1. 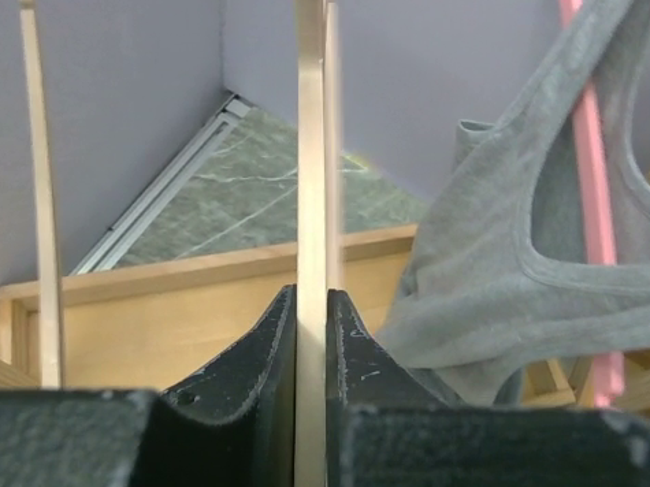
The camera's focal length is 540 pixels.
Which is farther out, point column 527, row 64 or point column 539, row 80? point column 527, row 64
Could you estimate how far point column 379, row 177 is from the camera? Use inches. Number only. 28.3
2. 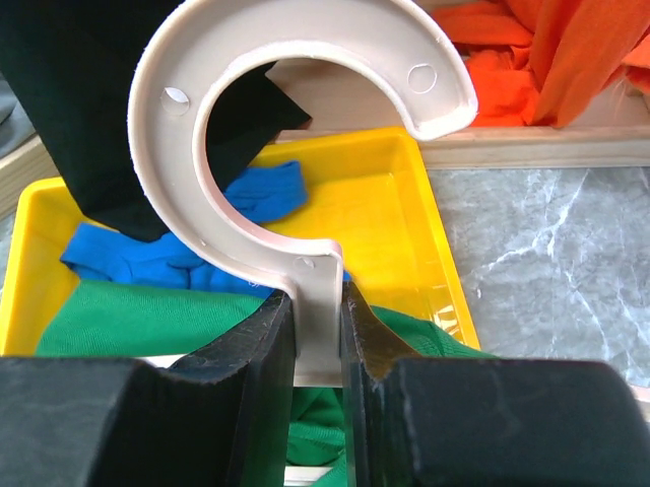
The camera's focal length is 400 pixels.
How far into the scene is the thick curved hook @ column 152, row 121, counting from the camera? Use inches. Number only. 3.7
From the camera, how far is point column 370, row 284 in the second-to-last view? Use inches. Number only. 25.4
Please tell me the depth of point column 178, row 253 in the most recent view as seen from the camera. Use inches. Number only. 13.7
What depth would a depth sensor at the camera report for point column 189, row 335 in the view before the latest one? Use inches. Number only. 23.3
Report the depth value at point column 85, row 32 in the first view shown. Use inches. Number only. 18.2
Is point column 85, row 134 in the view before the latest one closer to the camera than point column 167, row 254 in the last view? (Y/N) N
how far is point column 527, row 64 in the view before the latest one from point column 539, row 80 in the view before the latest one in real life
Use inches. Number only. 5.6
